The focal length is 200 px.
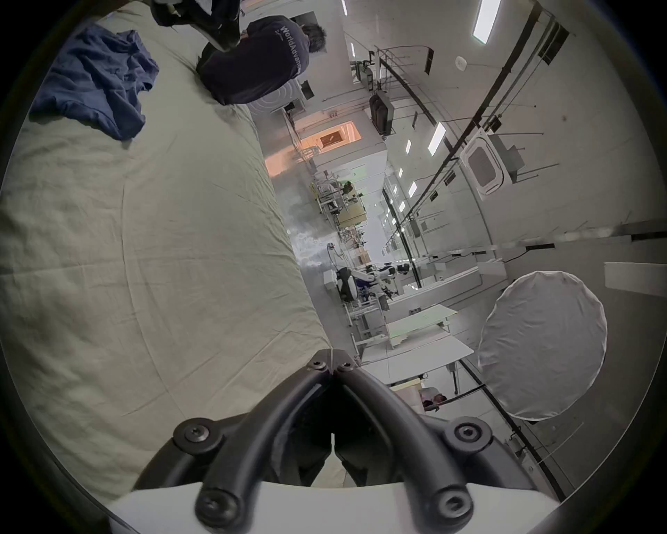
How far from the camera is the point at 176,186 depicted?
31.9cm

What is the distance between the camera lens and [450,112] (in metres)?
3.561

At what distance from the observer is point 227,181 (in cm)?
54.0

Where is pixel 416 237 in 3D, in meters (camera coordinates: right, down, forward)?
(3.275, -1.195, 7.353)

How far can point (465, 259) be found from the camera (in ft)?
17.830

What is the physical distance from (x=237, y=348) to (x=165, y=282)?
0.725 ft

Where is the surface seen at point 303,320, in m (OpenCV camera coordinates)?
(-0.138, 0.241, 0.877)

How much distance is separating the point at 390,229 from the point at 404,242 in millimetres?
790

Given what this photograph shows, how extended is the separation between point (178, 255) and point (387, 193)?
8202 millimetres

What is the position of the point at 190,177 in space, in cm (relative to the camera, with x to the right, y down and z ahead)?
(-35.1, -22.0, 36.8)

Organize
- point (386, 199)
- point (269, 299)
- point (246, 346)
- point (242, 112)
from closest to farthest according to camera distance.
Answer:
point (246, 346) < point (269, 299) < point (242, 112) < point (386, 199)

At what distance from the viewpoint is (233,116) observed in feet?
2.127

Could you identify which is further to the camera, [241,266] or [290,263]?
[290,263]

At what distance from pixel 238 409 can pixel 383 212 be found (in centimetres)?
810.1

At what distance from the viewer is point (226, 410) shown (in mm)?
283

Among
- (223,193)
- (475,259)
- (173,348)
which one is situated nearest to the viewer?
(173,348)

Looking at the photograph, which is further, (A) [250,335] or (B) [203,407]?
(A) [250,335]

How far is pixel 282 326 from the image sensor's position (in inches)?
25.81

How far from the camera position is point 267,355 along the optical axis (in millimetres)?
501

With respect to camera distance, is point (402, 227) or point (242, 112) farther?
point (402, 227)

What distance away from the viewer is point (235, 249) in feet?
1.692

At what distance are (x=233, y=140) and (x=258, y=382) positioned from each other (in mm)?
856

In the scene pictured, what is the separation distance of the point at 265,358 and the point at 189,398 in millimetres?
272
